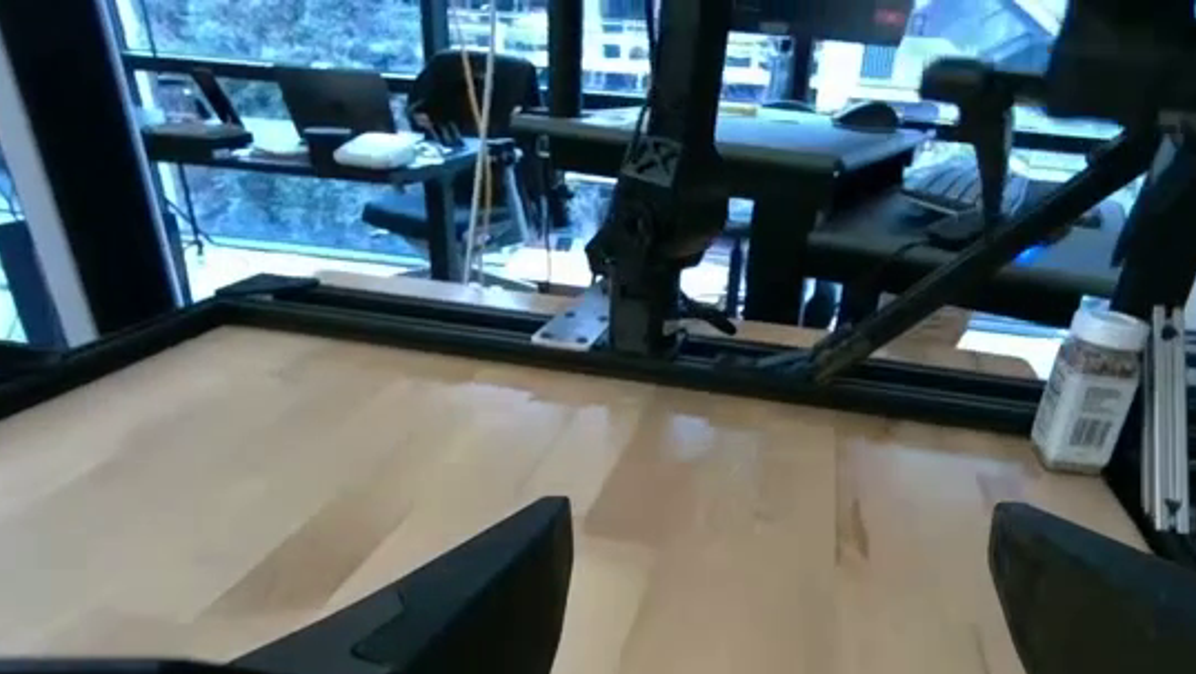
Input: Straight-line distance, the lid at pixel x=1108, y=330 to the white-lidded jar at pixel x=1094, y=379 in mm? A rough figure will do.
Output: Approx. 32 millimeters
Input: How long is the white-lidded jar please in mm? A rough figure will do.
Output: Approx. 108 millimeters
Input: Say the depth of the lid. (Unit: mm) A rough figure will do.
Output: Approx. 459 millimeters
